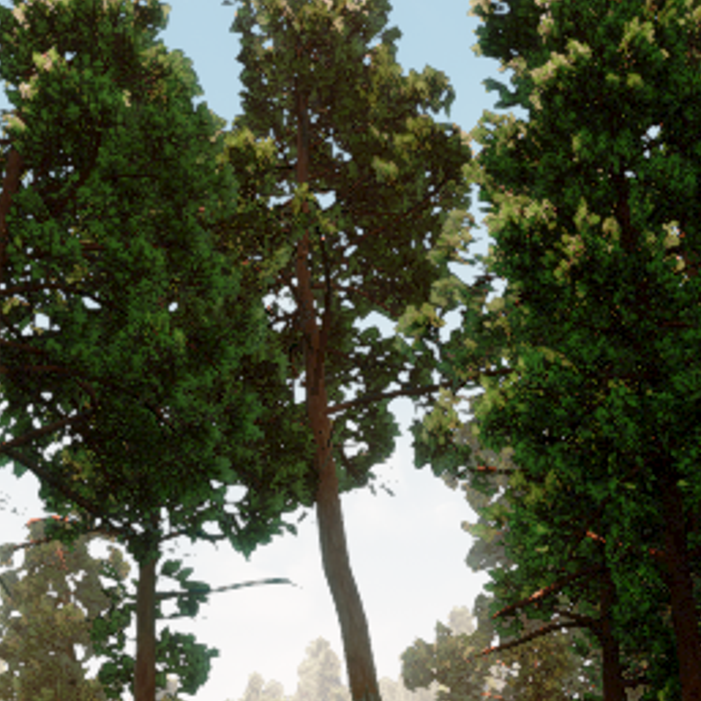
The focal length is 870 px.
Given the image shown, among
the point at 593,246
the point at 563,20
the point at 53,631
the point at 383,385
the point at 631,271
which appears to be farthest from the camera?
the point at 53,631

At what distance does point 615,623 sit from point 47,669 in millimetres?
51623

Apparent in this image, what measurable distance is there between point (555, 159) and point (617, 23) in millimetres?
2794

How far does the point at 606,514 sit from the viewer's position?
57.3 ft

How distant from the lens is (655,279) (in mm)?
13160

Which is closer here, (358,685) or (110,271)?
(110,271)

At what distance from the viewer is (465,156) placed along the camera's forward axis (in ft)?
102

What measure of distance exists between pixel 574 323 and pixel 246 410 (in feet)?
25.7

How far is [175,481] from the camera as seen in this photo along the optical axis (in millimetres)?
18859

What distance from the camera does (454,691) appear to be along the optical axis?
72.1 metres

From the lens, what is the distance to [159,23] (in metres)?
26.3

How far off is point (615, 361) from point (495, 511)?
10.3 feet

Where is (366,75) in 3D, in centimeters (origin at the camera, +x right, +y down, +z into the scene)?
(94, -1038, 3599)

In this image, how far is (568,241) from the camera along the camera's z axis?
1360 cm

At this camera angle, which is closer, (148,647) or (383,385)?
(148,647)

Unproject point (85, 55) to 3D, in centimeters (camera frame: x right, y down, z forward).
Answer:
(-557, -622, 2117)

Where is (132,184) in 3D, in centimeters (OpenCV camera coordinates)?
(-460, -346, 2067)

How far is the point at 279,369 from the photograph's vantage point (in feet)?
87.2

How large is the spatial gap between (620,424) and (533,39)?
8.54 meters

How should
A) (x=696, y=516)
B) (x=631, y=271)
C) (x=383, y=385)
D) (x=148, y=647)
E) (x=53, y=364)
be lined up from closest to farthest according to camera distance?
1. (x=631, y=271)
2. (x=696, y=516)
3. (x=53, y=364)
4. (x=148, y=647)
5. (x=383, y=385)

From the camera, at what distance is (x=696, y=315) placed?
42.6 ft

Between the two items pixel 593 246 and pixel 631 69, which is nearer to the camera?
pixel 593 246

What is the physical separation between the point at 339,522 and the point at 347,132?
1514 cm
